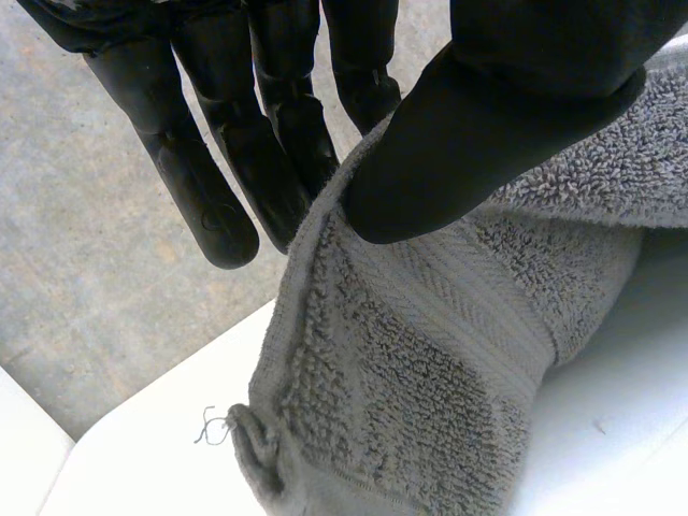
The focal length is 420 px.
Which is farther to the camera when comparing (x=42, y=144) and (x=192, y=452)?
(x=42, y=144)

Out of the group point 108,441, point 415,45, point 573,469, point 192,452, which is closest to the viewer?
point 573,469

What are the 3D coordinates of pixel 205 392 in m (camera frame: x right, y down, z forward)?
(-0.161, 0.152, 0.485)

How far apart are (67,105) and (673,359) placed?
668mm

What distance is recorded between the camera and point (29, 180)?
0.538 m

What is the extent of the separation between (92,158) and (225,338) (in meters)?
0.305

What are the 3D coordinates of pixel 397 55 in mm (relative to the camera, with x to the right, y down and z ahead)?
(85, -338, 687)

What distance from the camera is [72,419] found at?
59.4 centimetres

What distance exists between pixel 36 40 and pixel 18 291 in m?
0.320

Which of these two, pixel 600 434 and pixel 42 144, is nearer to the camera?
pixel 600 434

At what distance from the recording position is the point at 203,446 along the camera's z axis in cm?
38.1

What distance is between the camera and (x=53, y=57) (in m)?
0.528

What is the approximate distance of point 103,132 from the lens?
1.836 ft

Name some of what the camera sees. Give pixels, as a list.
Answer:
- short loose thread (212, 427)

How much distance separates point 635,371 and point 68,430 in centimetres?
68.0

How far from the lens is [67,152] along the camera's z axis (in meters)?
0.548

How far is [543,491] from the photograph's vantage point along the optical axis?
6.99 inches

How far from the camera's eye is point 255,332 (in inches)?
22.73
